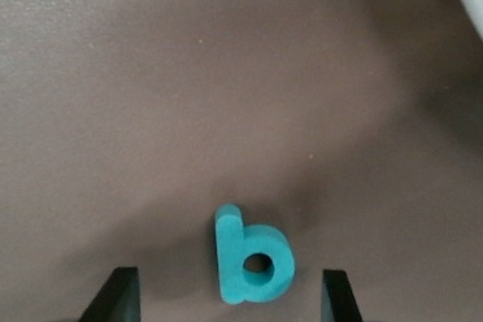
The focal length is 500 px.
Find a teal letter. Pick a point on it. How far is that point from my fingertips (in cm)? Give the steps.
Where the fingertips would meet: at (233, 295), depth ≈ 16.4 cm
Teal letter: at (239, 240), depth ≈ 15.9 cm
Ahead = object depth - fingertip depth = 15.9 - 16.4 = -0.5 cm
Right of the fingertips ≈ 0.2 cm
Down from the fingertips ≈ -1.9 cm
Straight-line distance = √(ahead² + right² + down²) = √((-0.5)² + 0.2² + (-1.9)²) = 2.0 cm
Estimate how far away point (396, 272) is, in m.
0.17
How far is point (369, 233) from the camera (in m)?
0.17
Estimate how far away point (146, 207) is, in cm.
16.0
